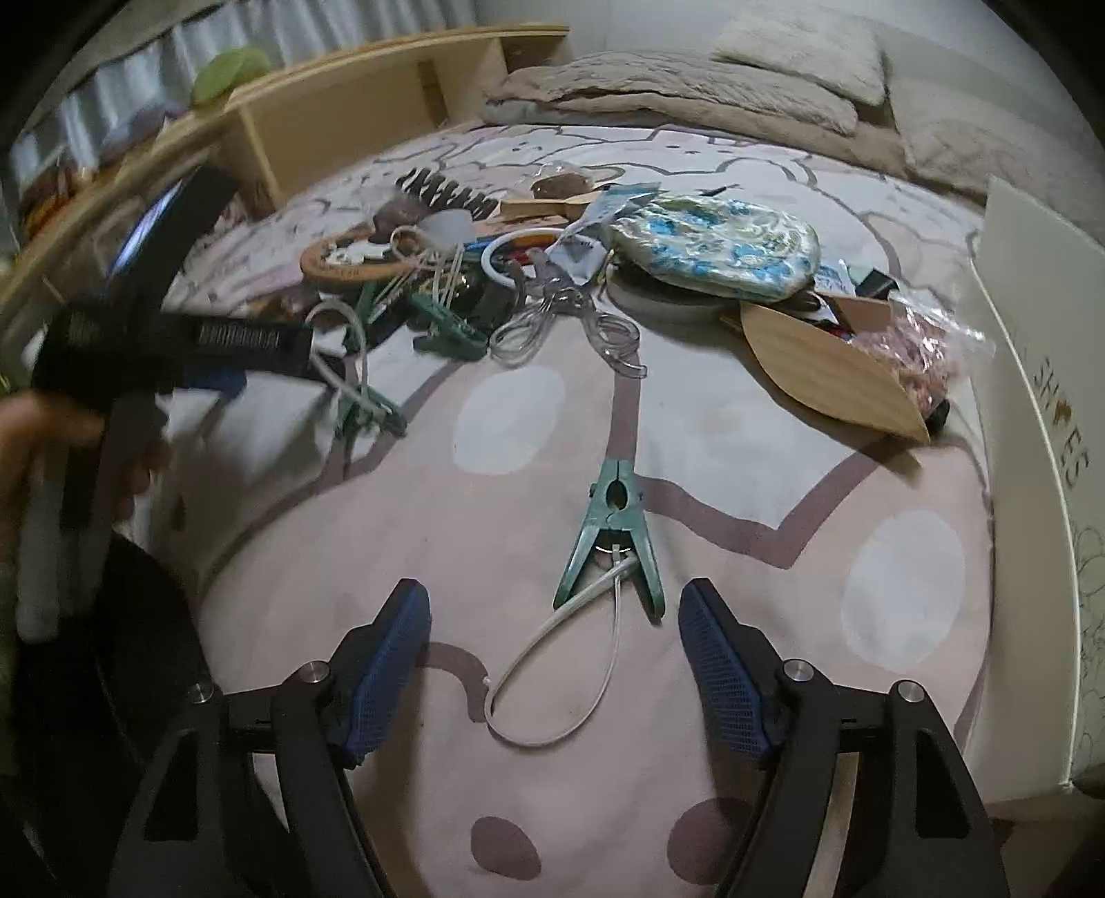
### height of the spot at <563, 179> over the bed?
It's 1.5 inches up.

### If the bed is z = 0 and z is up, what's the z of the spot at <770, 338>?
It's 0.6 inches up.

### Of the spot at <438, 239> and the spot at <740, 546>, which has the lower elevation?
The spot at <740, 546> is lower.

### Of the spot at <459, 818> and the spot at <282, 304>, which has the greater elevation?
It's the spot at <282, 304>.

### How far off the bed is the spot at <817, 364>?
Its height is 0.7 inches.

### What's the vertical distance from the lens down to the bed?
The camera is at 4.6 inches.

